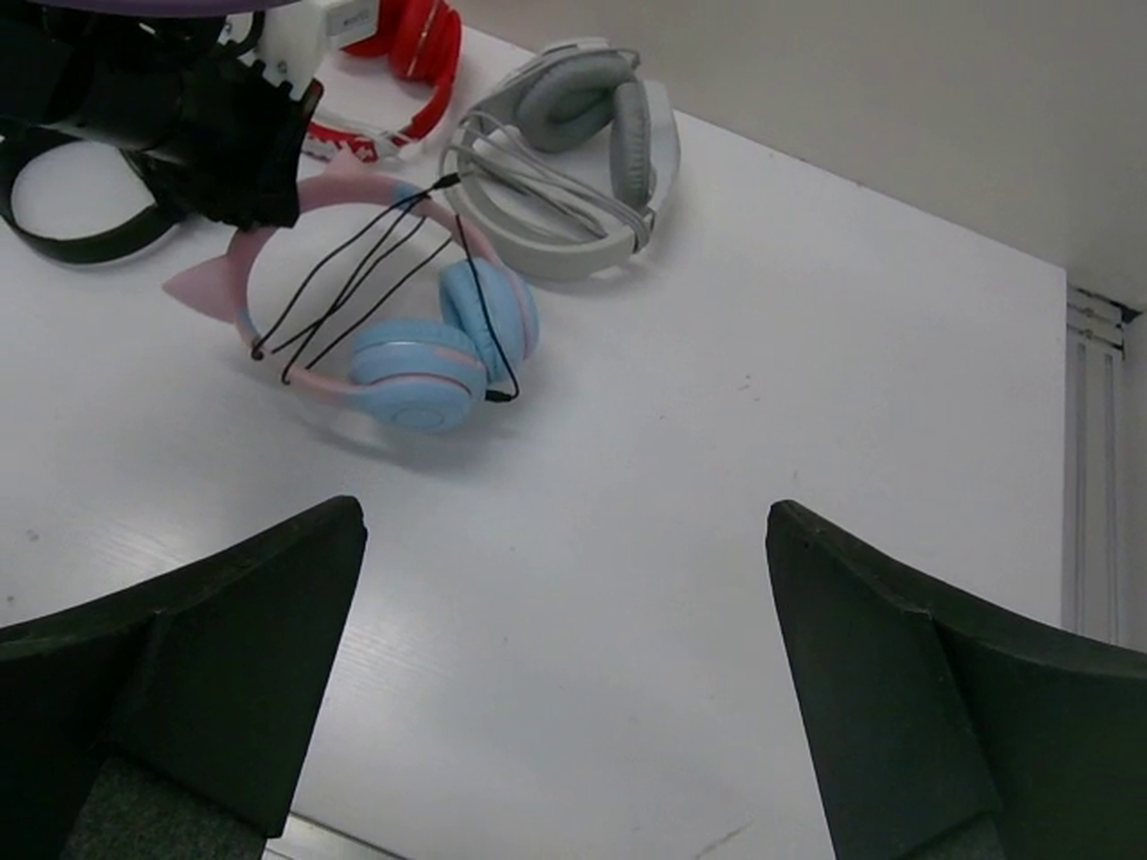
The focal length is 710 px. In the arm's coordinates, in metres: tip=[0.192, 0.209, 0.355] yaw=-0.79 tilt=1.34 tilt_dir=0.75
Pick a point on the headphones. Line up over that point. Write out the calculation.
Headphones: pixel (409, 368)
Going straight down, the gripper lands at: (511, 693)
Error right in the image ≈ -0.076 m
Error up in the image ≈ 0.177 m
Image right, in the arm's axes = (cos(yaw), sin(yaw)) = (cos(-0.79), sin(-0.79)) = (0.704, -0.710)
Image up, in the arm's axes = (-sin(yaw), cos(yaw)) = (0.710, 0.704)
Move = error right · image right + error up · image up = -0.076 · (0.704, -0.710) + 0.177 · (0.710, 0.704) = (0.072, 0.179) m
Target = tip + move = (0.192, 0.209) + (0.072, 0.179) = (0.264, 0.388) m
Length of the move = √(0.072² + 0.179²) = 0.193 m
Lined up already (within 0.02 m)? 0.193 ≥ 0.02, so no
